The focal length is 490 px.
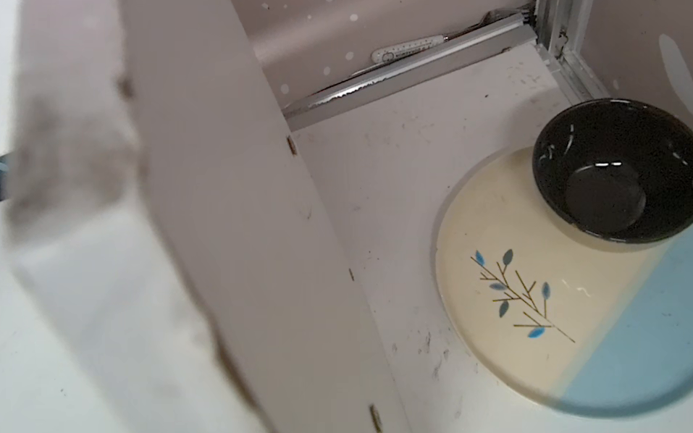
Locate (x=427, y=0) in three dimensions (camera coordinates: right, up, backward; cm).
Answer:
(8.6, 21.4, -51.3)

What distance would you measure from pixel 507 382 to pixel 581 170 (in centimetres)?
16.7

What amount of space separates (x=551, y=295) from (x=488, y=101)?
0.616ft

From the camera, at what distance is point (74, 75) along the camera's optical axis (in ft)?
0.174

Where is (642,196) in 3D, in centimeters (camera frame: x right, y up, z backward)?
(22.5, 1.5, -37.6)

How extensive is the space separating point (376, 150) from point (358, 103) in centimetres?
6.7

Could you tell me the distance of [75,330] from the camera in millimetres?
49

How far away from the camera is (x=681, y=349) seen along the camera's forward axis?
0.344m

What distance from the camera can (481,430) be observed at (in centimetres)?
35.2

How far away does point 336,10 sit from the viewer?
49.5 centimetres

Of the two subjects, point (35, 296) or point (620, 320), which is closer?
point (35, 296)

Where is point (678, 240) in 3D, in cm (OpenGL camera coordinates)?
(25.0, -1.6, -37.3)

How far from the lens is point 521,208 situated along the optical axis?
40.8 cm

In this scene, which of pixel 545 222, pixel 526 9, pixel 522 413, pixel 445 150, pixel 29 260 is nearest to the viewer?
pixel 29 260

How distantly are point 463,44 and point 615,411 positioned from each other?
0.364 metres

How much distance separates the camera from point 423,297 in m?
0.401

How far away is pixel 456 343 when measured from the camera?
15.01 inches

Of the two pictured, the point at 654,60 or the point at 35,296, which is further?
the point at 654,60

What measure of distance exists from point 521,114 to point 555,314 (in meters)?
0.183

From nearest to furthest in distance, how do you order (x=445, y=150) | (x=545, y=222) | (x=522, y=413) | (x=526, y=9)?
(x=522, y=413), (x=545, y=222), (x=445, y=150), (x=526, y=9)

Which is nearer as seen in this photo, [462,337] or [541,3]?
[462,337]

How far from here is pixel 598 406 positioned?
340mm

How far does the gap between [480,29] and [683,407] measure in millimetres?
386
